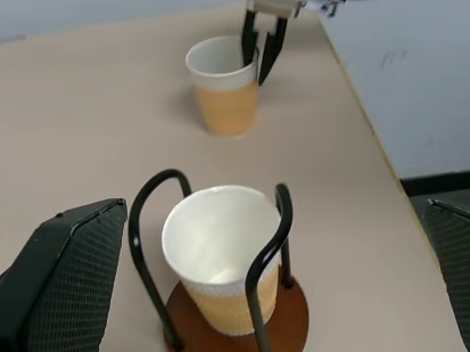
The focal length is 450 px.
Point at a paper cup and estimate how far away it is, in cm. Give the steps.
Location: (224, 86)
Opposite edges: (214, 38), (244, 133)
Size in the image = √((244 - 214)² + (133 - 38)²) = 100 px
Physical size ≈ 10.1 cm
Depth = focal length × physical size / size in the image = 450 × 10.1 / 100 = 45.5 cm
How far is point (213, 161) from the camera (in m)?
0.449
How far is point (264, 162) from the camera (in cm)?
44.0
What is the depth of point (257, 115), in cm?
48.7
